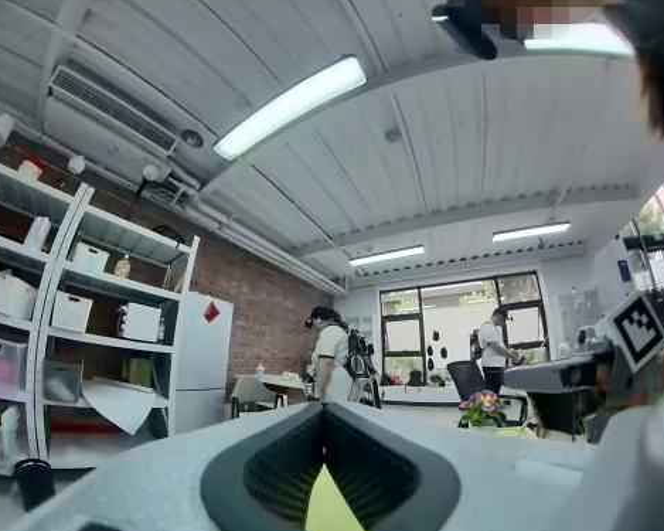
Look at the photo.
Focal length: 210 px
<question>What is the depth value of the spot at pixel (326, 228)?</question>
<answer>326 cm</answer>
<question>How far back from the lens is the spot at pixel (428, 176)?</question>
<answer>224 cm</answer>
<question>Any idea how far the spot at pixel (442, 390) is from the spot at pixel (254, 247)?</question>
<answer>421 cm</answer>
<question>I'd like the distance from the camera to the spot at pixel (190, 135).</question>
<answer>131 cm</answer>
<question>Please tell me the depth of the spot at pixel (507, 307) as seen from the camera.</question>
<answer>364 cm</answer>
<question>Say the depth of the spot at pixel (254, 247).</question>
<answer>287 cm</answer>
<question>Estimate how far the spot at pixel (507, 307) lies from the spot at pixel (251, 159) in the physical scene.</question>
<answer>500 cm</answer>
